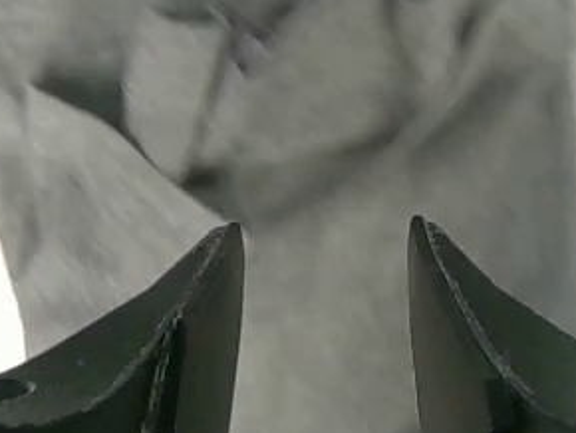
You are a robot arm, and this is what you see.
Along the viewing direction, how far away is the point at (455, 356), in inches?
It's roughly 3.6in from the lens.
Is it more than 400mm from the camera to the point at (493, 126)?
nope
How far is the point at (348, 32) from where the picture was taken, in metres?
It's roughly 0.243m from the lens.
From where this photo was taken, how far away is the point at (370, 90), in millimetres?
Close to 248mm.
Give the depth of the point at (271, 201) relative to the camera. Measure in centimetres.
26.0cm from the camera.
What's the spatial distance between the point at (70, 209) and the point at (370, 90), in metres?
0.112m
